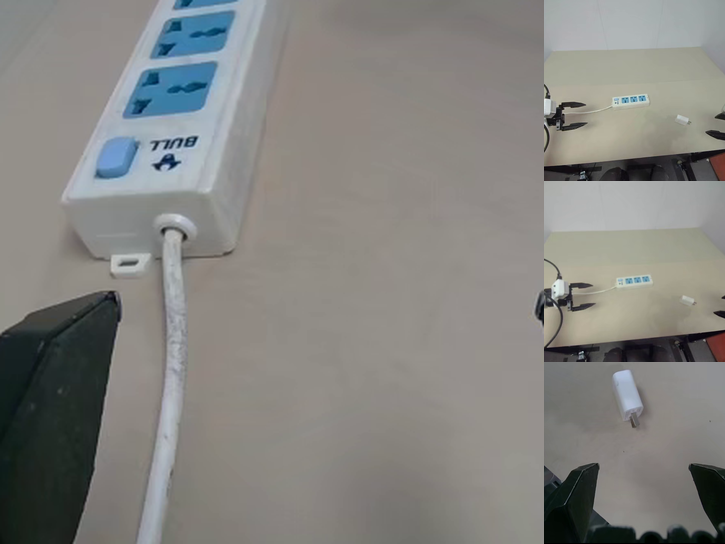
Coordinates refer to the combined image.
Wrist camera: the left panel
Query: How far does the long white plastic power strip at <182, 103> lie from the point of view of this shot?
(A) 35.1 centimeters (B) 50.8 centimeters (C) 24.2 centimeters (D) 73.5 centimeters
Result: (C) 24.2 centimeters
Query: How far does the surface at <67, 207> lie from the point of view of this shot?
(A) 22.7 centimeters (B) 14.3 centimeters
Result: (A) 22.7 centimeters
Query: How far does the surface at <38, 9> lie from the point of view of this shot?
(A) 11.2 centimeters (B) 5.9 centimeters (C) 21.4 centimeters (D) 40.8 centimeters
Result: (D) 40.8 centimeters
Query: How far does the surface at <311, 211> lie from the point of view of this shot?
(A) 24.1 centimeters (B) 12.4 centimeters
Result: (A) 24.1 centimeters
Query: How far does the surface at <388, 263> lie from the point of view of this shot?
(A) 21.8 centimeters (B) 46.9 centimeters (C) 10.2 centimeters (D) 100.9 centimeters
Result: (A) 21.8 centimeters
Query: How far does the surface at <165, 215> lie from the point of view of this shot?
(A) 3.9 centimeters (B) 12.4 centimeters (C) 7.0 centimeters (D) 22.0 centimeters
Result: (D) 22.0 centimeters
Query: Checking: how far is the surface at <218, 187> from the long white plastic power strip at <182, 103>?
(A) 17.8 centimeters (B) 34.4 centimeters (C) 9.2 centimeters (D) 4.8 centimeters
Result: (D) 4.8 centimeters
